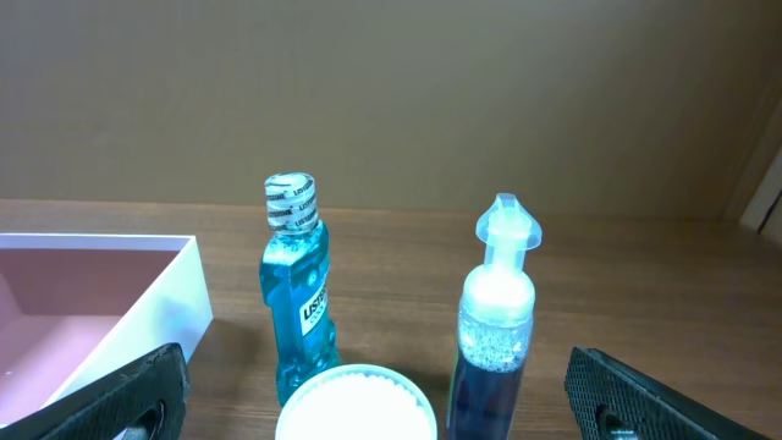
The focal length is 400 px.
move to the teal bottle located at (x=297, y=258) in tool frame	Left by 6 cm, down by 5 cm, forward by 14 cm.
